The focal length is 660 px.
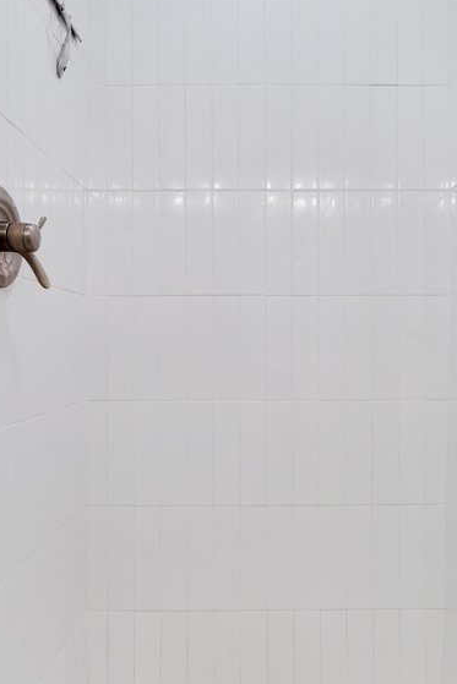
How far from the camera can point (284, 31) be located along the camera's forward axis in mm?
1900

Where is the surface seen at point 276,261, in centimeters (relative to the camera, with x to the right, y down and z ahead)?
(14, -23, 189)

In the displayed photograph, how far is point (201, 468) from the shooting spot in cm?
189

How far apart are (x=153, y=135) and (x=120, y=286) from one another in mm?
446

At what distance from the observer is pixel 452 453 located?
1.85 meters

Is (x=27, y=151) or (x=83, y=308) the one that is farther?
(x=83, y=308)

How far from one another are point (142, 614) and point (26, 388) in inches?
33.0

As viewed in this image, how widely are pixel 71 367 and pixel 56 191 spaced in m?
0.46

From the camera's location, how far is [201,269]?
1898mm

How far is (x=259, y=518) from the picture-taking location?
1.89 m

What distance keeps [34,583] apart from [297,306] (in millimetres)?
986

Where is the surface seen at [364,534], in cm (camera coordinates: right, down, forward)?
(39, 56, 188)

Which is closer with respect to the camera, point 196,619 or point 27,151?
point 27,151

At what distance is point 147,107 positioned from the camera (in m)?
1.91

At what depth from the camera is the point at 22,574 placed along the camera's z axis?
4.56ft

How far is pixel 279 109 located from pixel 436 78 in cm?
47

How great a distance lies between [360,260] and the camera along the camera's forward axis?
1.89m

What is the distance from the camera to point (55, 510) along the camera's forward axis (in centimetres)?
161

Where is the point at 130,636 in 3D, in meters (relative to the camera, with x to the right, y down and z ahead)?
(-0.28, 0.84, 1.88)

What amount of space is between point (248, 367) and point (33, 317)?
0.65 m
